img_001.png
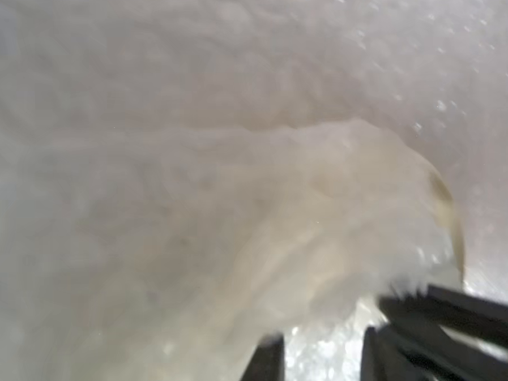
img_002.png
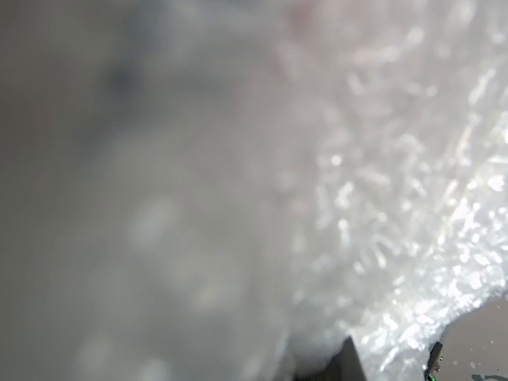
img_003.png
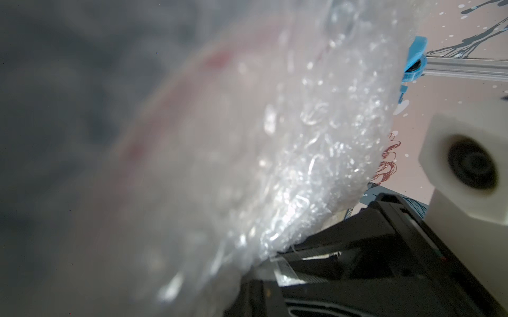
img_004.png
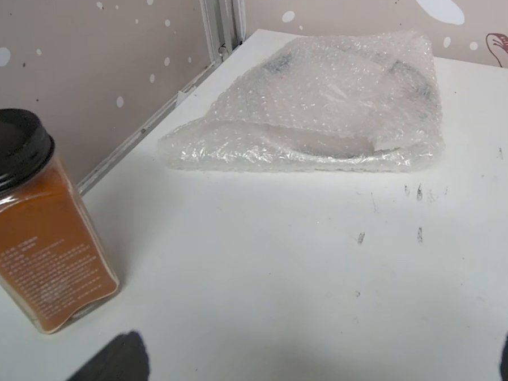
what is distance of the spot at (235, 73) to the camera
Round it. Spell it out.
Forty-two centimetres.
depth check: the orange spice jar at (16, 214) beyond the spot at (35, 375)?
No.
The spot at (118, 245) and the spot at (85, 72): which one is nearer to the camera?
The spot at (118, 245).
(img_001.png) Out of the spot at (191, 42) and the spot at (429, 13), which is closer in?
The spot at (191, 42).
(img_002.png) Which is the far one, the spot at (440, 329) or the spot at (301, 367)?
The spot at (440, 329).
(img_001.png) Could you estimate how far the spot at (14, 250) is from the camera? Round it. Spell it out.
Nine centimetres.
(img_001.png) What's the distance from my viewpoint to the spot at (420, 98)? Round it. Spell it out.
Fourteen centimetres.
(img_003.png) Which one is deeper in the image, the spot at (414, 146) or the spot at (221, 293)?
The spot at (414, 146).
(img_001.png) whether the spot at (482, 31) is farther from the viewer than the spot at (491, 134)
No.
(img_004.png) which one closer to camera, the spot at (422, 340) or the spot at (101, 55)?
The spot at (422, 340).
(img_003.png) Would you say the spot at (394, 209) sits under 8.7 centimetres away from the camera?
No.
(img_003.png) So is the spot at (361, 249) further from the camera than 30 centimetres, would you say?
No.
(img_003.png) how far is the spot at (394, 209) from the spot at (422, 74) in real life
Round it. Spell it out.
Eighty-one centimetres.
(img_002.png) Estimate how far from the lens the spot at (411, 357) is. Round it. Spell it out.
Twelve centimetres.
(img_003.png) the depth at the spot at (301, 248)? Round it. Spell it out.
Eleven centimetres.
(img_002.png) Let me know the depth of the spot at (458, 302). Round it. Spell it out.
Eleven centimetres.
